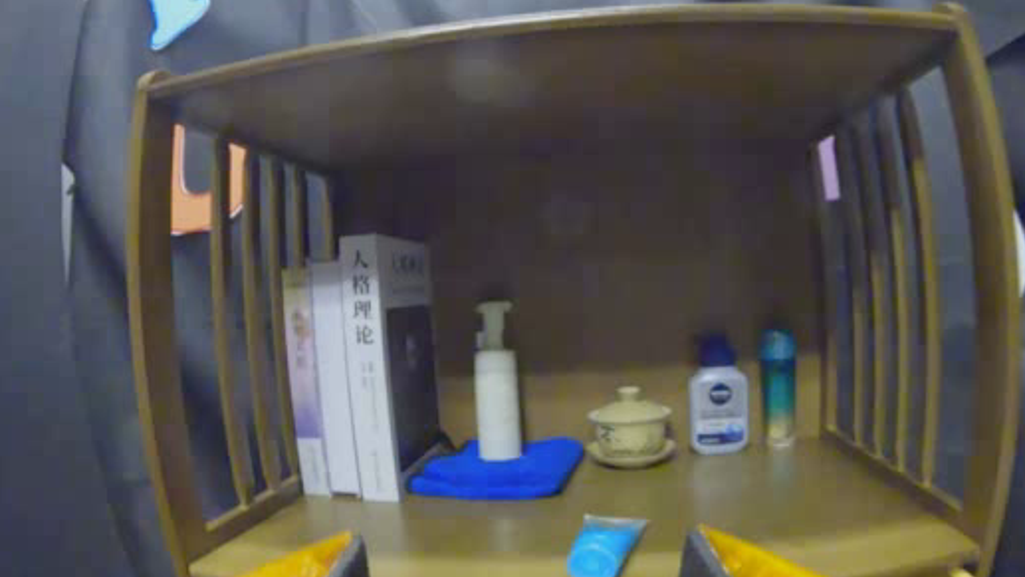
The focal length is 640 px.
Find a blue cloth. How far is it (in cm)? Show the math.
Location: (462, 476)
Opposite edges: (412, 476), (578, 465)
Apparent size = √((578 − 412)² + (476 − 465)²) = 166 px
Real size ≈ 15.5 cm
Depth = focal length × real size ÷ apparent size = 640 × 15.5 ÷ 166 = 59.8 cm
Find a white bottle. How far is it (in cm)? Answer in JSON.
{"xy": [718, 393], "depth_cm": 61.8}
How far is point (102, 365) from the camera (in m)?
1.03
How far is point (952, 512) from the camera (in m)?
0.34
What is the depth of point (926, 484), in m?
0.39
